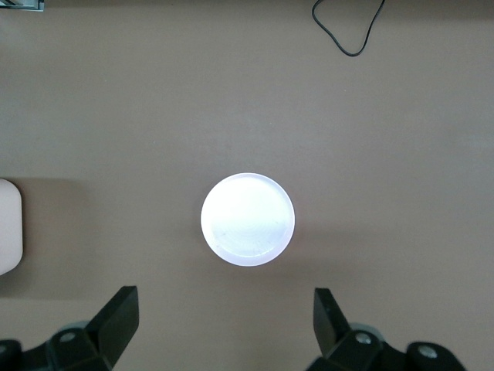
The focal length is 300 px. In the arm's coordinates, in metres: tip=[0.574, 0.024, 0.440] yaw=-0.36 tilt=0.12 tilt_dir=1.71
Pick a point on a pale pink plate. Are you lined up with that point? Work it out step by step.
Pale pink plate: pixel (248, 219)
Spot straight below the gripper: (254, 214)
Error right in the image: about -0.013 m
Error up in the image: about -0.011 m
Image right, in the arm's axes = (cos(yaw), sin(yaw)) = (cos(-0.36), sin(-0.36)) = (0.936, -0.352)
Image up, in the arm's axes = (-sin(yaw), cos(yaw)) = (0.352, 0.936)
Move = error right * image right + error up * image up = -0.013 * (0.936, -0.352) + (-0.011) * (0.352, 0.936) = (-0.016, -0.006) m
New position = tip + move = (0.574, 0.024) + (-0.016, -0.006) = (0.558, 0.018) m
Distance to move = sqrt((-0.016)^2 + (-0.006)^2) = 0.017 m
Lined up (within 0.02 m)? 0.017 < 0.02, so yes
